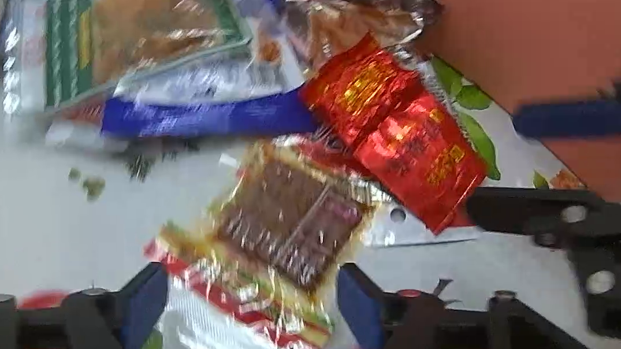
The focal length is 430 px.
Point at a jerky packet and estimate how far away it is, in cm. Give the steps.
Location: (268, 250)
Endpoints: (225, 312), (320, 169)
Span in the image = √((320 - 225)² + (312 - 169)²) = 172 px
True span ≈ 8.4 cm
Distance = focal length × true span / span in the image = 430 × 8.4 / 172 = 21.0 cm
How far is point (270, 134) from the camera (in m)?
0.232
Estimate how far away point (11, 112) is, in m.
0.229
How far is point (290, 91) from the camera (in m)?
0.238
